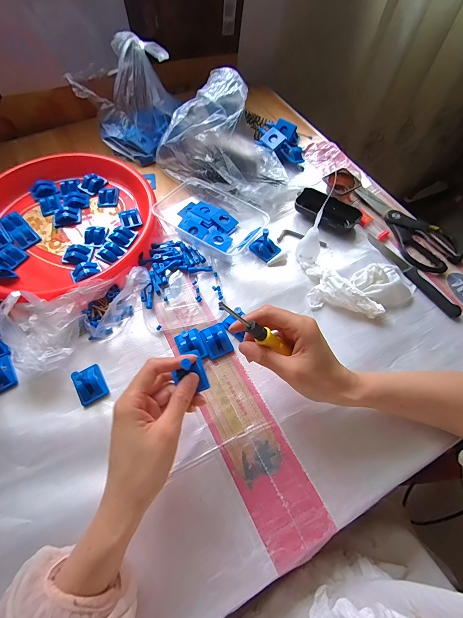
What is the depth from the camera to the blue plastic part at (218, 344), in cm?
39.3
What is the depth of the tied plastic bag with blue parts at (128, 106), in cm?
52.5
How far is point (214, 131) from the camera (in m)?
0.429
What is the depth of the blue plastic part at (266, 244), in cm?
45.5
